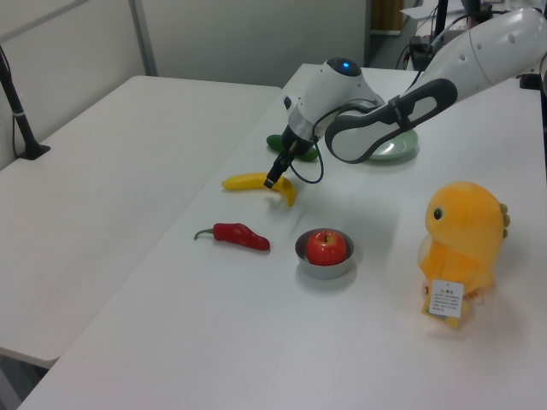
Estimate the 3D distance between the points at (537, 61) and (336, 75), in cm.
34.9
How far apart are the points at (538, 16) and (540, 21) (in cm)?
1.1
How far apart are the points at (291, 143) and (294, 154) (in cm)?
2.9
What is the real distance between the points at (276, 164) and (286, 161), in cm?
3.0
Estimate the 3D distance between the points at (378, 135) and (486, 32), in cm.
24.9
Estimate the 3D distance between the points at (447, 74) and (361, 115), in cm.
16.8
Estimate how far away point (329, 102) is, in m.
1.050
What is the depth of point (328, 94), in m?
1.038
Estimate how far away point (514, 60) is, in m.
0.867
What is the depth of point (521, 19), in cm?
85.0
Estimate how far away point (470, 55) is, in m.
0.890
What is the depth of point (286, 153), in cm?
117.3
